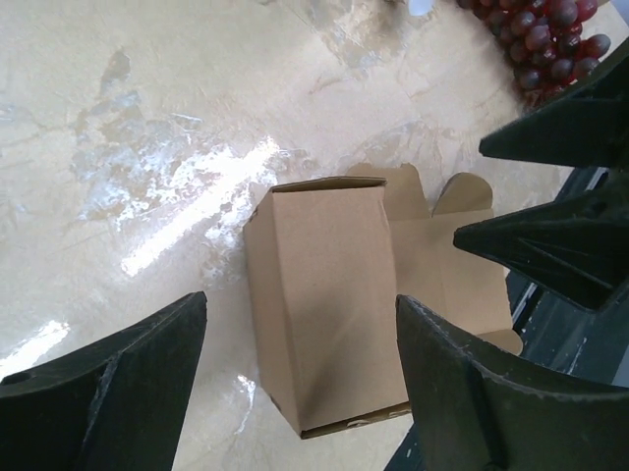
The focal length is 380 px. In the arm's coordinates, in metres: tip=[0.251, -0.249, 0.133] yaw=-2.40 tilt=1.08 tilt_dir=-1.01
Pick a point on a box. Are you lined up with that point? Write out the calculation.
Box: pixel (337, 244)
Spot straight below the gripper: (286, 303)
Error right in the image: about 0.024 m
Error up in the image: about 0.027 m
Image right, in the arm's axes = (cos(yaw), sin(yaw)) = (cos(-2.40), sin(-2.40)) = (-0.737, -0.675)
Image up, in the arm's axes = (-sin(yaw), cos(yaw)) = (0.675, -0.737)
Move = error right * image right + error up * image up = 0.024 * (-0.737, -0.675) + 0.027 * (0.675, -0.737) = (0.001, -0.036) m
Target = tip + move = (0.251, -0.249) + (0.001, -0.036) = (0.252, -0.285) m
Distance to move = sqrt(0.001^2 + (-0.036)^2) = 0.036 m
Lined up (within 0.02 m)? 0.036 >= 0.02, so no
